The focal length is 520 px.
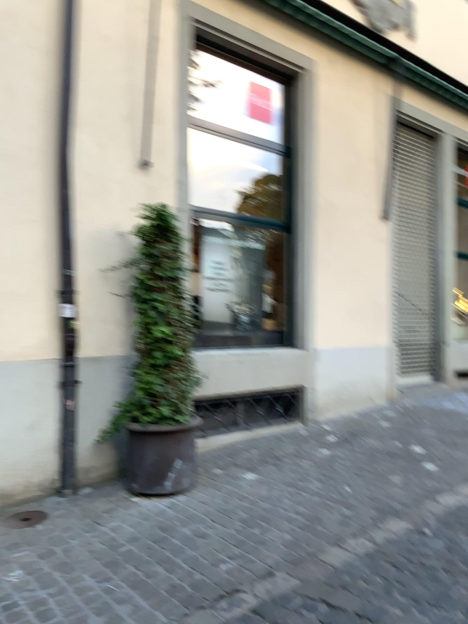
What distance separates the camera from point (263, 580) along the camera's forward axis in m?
2.56

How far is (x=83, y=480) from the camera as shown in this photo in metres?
3.96

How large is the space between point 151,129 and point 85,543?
10.9 feet

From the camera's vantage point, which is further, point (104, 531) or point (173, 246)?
point (173, 246)

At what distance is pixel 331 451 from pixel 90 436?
1987 mm

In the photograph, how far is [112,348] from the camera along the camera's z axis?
4.22 meters

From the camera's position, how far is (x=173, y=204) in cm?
468

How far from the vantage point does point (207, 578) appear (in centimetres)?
260

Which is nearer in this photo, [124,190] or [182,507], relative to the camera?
[182,507]

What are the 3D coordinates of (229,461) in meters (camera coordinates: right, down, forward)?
(-0.03, 1.28, 4.25)

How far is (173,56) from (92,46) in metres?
0.80

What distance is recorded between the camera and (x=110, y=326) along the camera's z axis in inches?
166

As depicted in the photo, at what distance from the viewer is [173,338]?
4.05 metres

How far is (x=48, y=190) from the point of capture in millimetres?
3904

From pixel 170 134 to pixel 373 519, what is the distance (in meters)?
3.52

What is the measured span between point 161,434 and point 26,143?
92.4 inches

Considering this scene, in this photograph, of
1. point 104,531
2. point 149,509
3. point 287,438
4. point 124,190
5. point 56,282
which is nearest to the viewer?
point 104,531

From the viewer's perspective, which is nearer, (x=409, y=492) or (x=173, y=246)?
(x=409, y=492)

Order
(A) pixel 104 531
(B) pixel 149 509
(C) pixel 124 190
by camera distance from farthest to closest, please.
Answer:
(C) pixel 124 190, (B) pixel 149 509, (A) pixel 104 531

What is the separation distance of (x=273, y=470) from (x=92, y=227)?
94.0 inches

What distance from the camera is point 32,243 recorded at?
12.5 feet

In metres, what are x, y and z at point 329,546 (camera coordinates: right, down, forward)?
(0.53, 1.33, 2.86)

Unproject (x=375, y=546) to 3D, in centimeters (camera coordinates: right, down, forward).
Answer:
(78, 131, 283)
